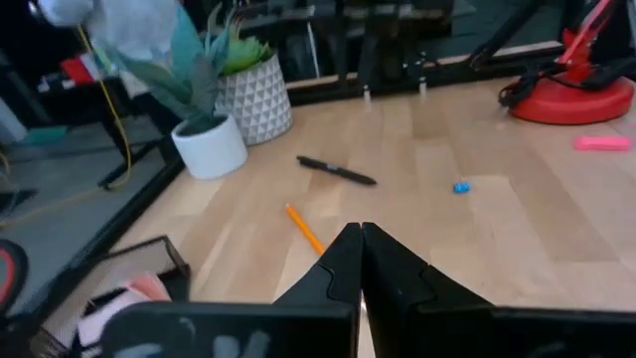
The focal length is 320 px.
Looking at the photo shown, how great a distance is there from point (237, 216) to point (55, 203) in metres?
2.873

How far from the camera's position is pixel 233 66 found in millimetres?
506

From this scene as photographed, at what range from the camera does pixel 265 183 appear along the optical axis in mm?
462

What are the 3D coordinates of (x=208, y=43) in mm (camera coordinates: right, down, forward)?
(-162, -199, 459)

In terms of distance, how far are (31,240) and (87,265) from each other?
250.1cm

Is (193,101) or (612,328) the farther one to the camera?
(193,101)

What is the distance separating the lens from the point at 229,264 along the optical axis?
34.3cm

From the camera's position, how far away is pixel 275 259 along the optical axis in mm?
335

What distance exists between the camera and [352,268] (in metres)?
0.071

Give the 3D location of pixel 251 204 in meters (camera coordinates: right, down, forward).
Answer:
(-0.091, 0.029, 0.426)

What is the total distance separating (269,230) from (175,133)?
24.8 centimetres

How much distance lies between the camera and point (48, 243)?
2.043 m

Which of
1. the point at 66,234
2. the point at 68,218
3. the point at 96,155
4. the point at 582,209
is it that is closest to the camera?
the point at 582,209

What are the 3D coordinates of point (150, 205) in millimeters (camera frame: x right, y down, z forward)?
(-254, 35, 478)

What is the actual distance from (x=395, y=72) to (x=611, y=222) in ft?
1.431

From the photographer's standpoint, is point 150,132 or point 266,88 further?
point 150,132

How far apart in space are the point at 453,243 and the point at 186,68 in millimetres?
448

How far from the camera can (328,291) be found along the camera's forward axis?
60 mm

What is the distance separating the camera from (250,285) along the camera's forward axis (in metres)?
0.312

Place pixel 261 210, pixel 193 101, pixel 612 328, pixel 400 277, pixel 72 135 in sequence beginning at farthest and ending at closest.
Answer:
pixel 72 135 > pixel 193 101 > pixel 261 210 > pixel 400 277 > pixel 612 328

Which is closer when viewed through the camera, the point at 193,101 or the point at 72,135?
the point at 193,101

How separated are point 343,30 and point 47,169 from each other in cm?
392.0

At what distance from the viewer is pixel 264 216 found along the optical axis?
399 mm
